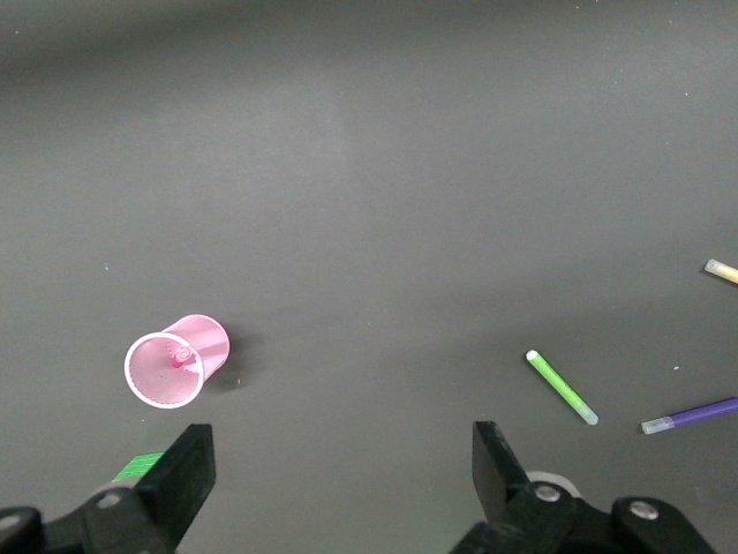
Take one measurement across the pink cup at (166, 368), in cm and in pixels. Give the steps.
Real size ≈ 12.3 cm
Edge pixels: (130, 387), (227, 338)
Size in pixels = sqrt((227 - 130)^2 + (387 - 338)^2) = 109 px
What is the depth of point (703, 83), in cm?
51.4
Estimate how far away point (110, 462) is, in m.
0.627
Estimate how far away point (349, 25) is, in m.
0.514
